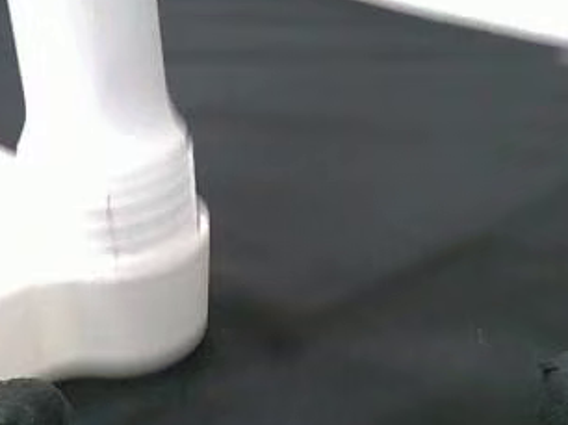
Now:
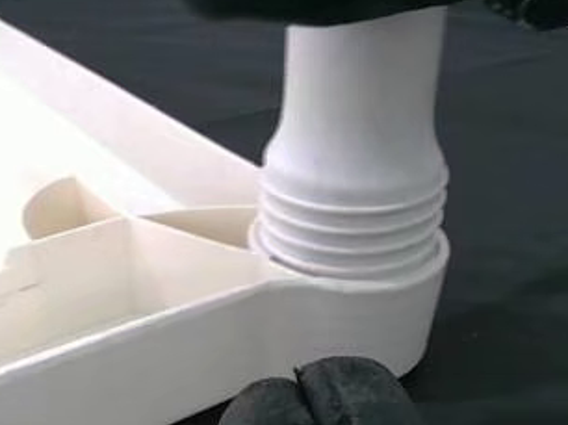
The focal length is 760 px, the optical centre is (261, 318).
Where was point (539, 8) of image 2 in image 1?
moved
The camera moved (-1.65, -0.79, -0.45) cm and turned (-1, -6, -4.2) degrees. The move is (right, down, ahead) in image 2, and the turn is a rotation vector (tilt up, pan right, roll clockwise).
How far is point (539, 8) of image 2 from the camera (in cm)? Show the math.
Match in image 1: it moved, so can't triangulate
Depth by eye ≈ 15.6 cm
